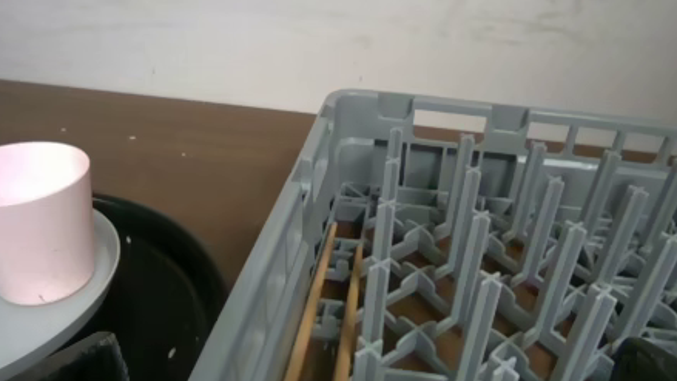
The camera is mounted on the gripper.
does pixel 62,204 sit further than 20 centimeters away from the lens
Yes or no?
yes
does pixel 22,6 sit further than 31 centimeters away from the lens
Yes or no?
yes
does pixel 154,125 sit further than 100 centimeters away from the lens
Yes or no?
no
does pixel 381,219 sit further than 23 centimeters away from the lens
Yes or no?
yes
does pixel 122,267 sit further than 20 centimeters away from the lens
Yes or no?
yes
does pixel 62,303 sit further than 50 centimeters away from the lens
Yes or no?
no
